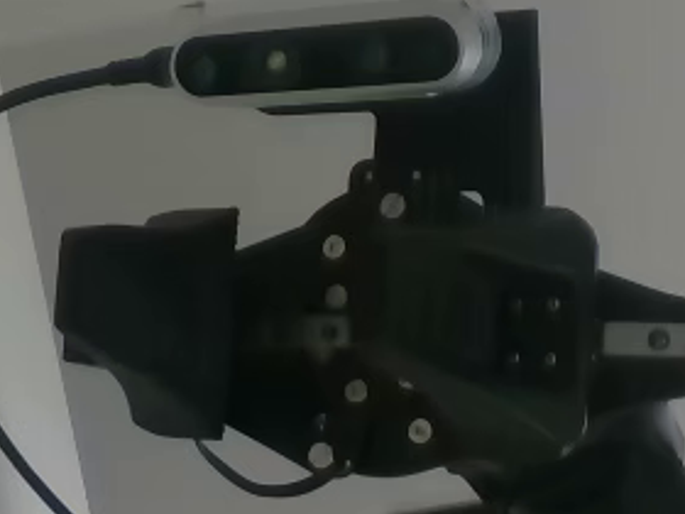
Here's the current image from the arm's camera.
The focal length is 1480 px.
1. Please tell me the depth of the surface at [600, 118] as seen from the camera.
About 93.2 cm.
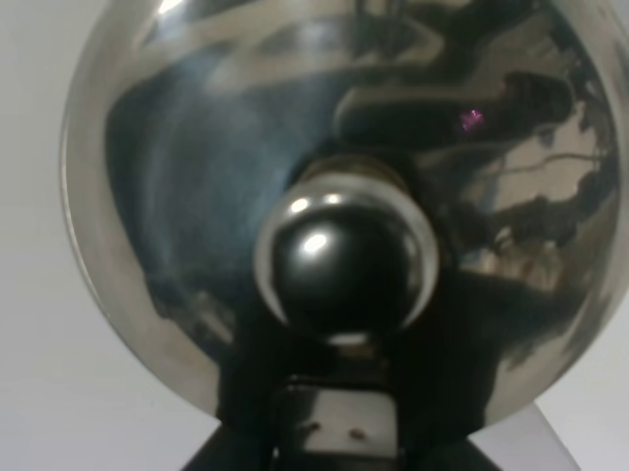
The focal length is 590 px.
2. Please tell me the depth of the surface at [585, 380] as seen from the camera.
About 29.5 cm.
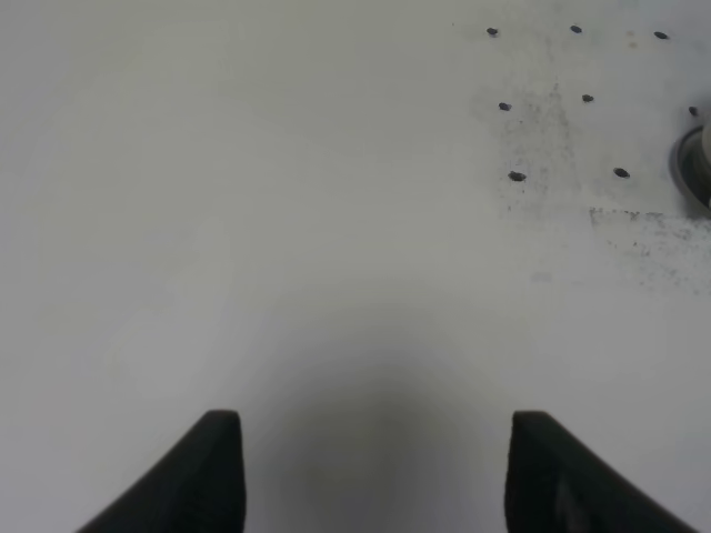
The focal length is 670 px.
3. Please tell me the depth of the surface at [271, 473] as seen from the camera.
About 32.6 cm.
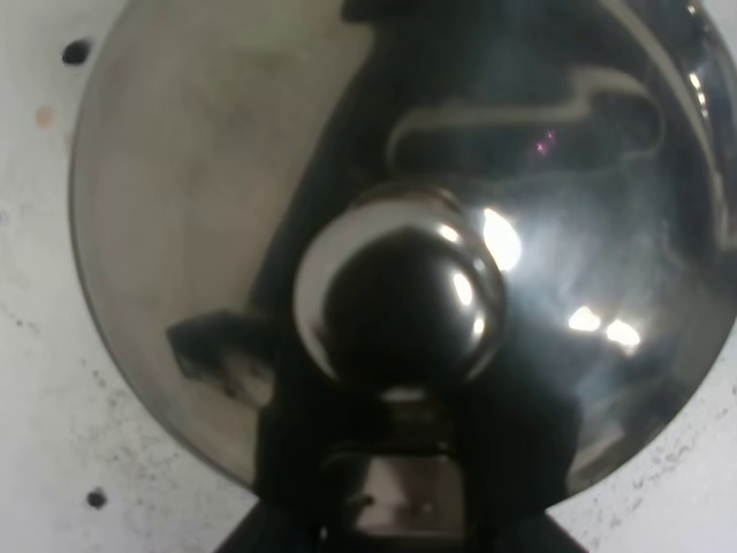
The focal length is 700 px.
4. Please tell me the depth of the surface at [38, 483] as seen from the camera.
About 26.2 cm.
